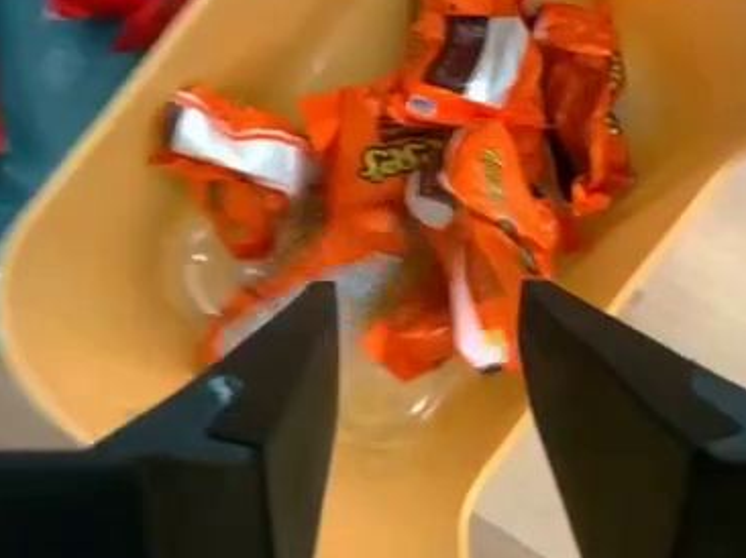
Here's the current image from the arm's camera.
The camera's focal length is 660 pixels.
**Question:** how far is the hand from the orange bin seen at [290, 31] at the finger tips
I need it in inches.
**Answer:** 5.1 inches

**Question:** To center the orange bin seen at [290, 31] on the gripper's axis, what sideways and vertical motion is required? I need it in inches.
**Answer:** left: 1.6 inches, up: 1.3 inches

